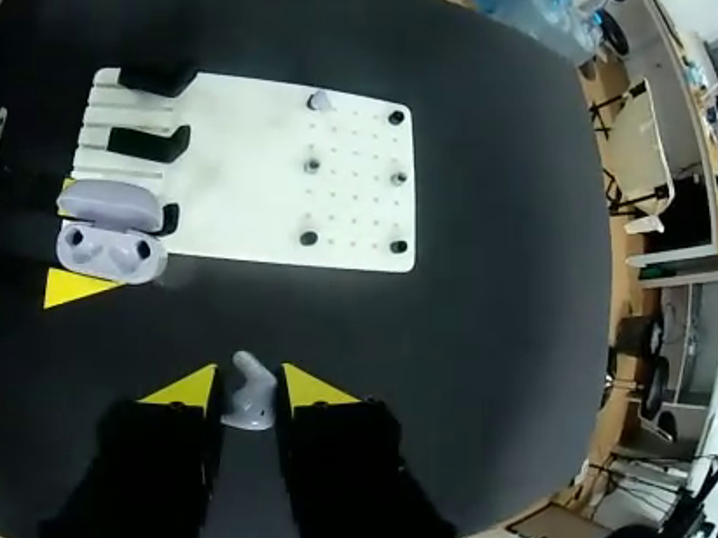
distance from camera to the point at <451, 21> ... 381 mm
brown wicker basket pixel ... Not in view
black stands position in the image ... <149, 145>
